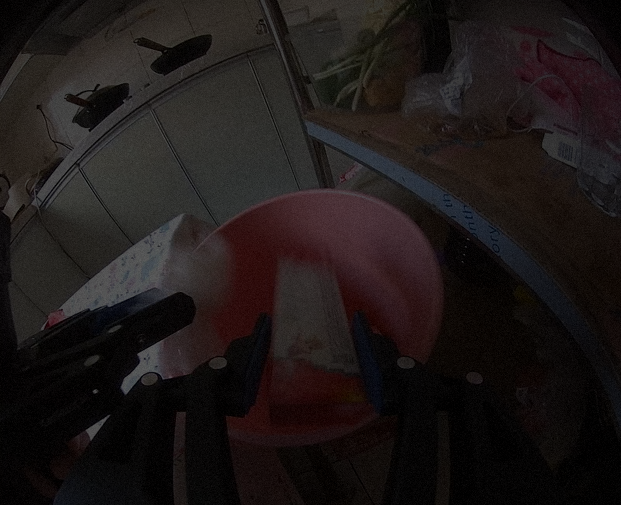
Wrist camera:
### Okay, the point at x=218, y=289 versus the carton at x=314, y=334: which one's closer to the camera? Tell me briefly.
The carton at x=314, y=334 is closer to the camera.

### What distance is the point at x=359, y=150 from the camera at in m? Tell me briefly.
Depth: 0.283 m.

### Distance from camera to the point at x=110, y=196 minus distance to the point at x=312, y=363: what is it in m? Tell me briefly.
The point at x=110, y=196 sits 0.597 m further back.

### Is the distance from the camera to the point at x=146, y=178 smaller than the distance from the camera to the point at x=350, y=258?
No

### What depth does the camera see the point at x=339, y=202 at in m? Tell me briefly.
That's 0.227 m.

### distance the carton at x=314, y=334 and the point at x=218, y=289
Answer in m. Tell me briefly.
Somewhere around 0.155 m.

